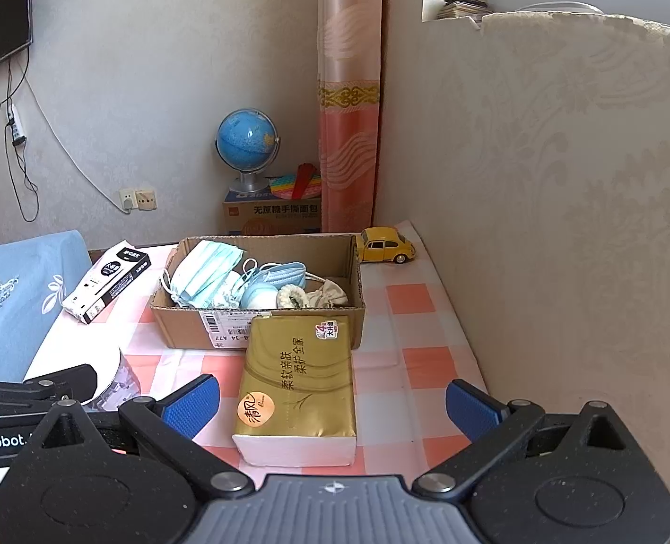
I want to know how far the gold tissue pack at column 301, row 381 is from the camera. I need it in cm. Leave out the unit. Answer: 27.6
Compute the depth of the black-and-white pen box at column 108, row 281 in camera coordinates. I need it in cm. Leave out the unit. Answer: 44.9
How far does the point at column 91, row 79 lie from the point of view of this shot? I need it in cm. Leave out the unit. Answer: 95.6
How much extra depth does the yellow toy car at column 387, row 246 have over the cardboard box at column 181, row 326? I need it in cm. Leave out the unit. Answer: 15.5
